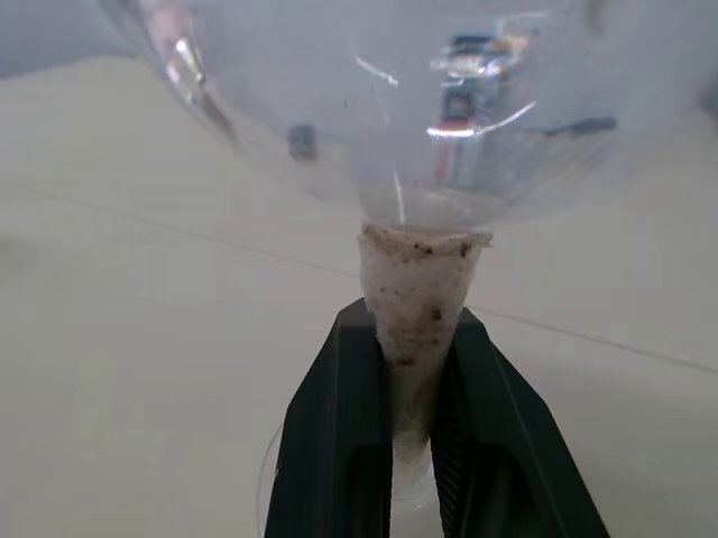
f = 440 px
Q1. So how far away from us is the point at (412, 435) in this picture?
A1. It's 7.5 centimeters away.

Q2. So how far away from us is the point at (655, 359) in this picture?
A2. It's 18.6 centimeters away.

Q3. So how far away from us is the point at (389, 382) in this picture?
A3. It's 7.0 centimeters away.

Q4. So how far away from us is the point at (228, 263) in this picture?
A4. It's 24.6 centimeters away.

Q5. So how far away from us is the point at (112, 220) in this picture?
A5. It's 28.8 centimeters away.

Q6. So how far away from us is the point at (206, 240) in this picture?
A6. It's 26.4 centimeters away.

